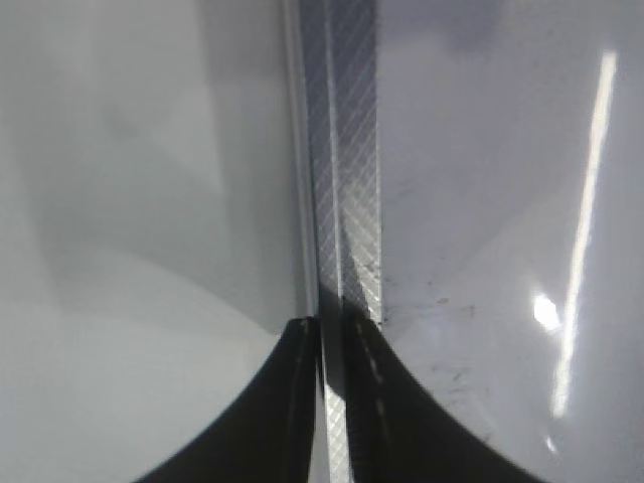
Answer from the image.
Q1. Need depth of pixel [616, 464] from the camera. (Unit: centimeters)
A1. Around 17.4 centimeters.

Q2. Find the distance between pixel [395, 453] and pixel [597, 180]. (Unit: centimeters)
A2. ~9.4 centimeters

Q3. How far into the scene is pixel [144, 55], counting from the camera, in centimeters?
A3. Maybe 9.7 centimeters.

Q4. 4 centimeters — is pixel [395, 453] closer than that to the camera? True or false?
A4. false

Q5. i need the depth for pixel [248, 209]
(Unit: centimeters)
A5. Roughly 11.5 centimeters from the viewpoint.

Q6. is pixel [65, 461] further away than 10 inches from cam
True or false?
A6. false

